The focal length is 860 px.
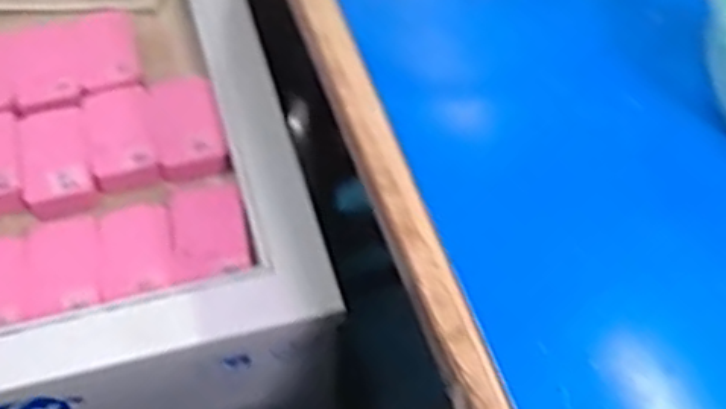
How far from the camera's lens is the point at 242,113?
0.565 m

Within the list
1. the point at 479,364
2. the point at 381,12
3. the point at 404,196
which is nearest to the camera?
the point at 479,364

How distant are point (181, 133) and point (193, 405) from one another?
0.180 m

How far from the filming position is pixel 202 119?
22.45 inches

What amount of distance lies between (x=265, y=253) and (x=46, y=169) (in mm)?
165

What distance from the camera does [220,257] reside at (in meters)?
0.520

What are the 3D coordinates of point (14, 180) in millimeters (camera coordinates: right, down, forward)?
(-227, -16, 535)

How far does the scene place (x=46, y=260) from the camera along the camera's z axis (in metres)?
0.512

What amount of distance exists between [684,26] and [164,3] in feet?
1.304

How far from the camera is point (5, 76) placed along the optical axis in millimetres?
572

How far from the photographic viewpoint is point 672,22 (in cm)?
39.9

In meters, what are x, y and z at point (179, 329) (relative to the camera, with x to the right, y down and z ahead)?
(-0.103, 0.070, 0.476)

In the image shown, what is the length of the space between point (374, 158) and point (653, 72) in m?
0.129

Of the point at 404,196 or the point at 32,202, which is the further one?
the point at 32,202

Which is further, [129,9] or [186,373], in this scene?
[129,9]

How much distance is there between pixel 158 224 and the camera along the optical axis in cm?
52.5

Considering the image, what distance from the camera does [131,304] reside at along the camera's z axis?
481 mm

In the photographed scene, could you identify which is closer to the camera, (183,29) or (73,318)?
(73,318)

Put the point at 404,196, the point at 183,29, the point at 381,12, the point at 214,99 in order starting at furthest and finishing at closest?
the point at 183,29
the point at 214,99
the point at 381,12
the point at 404,196

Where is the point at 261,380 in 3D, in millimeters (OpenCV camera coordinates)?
(-65, 113, 552)

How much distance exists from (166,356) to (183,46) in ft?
0.869

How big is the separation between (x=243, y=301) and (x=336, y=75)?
167mm

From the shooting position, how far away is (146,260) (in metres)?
0.513
